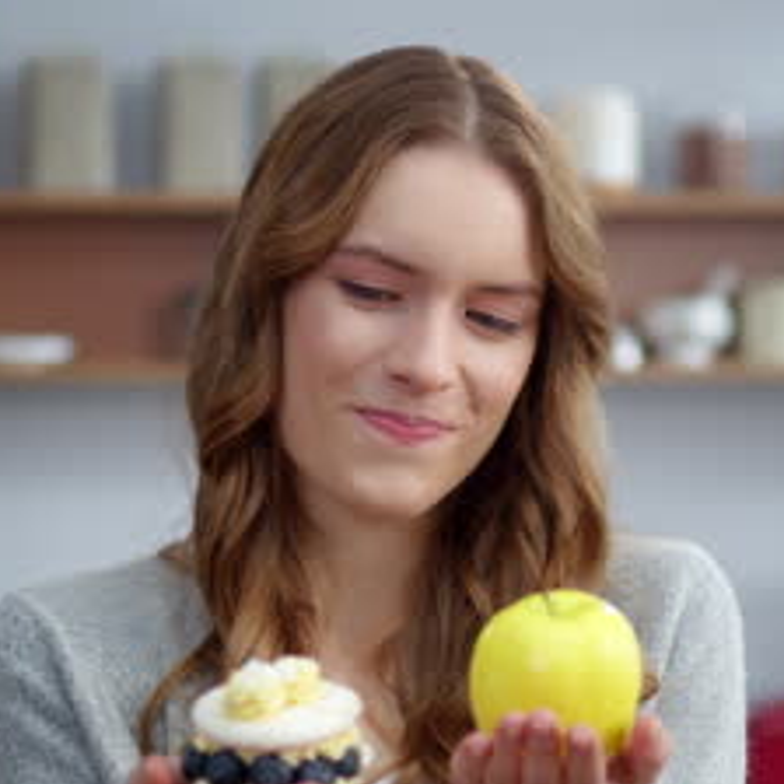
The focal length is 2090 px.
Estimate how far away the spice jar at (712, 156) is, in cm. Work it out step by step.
Edge pixels: (714, 113), (714, 191)
Physical size ≈ 12.4 cm
Size in the image = 191 - 113 = 78 px
Depth = focal length * physical size / size in the image = 2090 * 12.4 / 78 = 332.3 cm
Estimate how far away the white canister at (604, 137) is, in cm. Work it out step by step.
Edge pixels: (599, 86), (599, 186)
Physical size ≈ 15.3 cm
Size in the image = 186 - 86 = 100 px
Depth = focal length * physical size / size in the image = 2090 * 15.3 / 100 = 319.8 cm
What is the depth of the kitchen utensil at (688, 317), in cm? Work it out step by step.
Edge pixels: (710, 272), (710, 366)
Physical size ≈ 14.4 cm
Size in the image = 366 - 272 = 94 px
Depth = focal length * physical size / size in the image = 2090 * 14.4 / 94 = 320.2 cm
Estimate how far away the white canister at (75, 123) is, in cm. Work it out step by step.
Edge pixels: (70, 54), (70, 191)
Physical size ≈ 20.9 cm
Size in the image = 191 - 54 = 137 px
Depth = focal length * physical size / size in the image = 2090 * 20.9 / 137 = 318.8 cm
